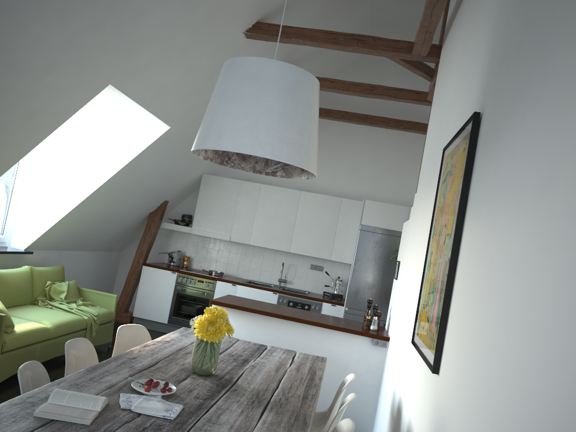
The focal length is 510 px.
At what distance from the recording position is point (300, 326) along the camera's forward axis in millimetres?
4738

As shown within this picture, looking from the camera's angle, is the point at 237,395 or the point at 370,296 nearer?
the point at 237,395

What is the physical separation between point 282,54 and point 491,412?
204 inches

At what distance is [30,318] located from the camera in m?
4.77

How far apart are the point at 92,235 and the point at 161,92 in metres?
2.73

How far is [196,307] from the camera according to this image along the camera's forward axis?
7201 millimetres

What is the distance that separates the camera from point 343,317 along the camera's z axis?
273 inches

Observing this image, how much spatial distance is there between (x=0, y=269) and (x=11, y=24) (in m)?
2.82

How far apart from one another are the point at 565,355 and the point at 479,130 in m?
1.45

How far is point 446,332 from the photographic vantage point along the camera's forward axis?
2.24 metres

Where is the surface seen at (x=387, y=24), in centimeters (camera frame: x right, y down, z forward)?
(136, -262, 699)

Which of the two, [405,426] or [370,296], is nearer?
[405,426]

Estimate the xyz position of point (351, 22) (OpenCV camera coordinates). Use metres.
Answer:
(0.82, -2.49, 6.59)

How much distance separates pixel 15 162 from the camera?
4247 mm

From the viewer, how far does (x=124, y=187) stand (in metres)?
6.15

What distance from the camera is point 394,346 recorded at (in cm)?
410

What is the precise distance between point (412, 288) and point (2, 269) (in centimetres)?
395

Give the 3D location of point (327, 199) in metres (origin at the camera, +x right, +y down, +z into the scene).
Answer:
(0.57, -0.23, 7.38)

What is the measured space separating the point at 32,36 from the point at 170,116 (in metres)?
2.21

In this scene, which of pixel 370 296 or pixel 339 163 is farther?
pixel 339 163

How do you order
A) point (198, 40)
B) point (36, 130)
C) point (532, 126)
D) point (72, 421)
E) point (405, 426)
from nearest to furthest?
point (532, 126) → point (72, 421) → point (405, 426) → point (36, 130) → point (198, 40)

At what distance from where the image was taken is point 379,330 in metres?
4.92

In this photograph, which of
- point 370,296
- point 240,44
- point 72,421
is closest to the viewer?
point 72,421
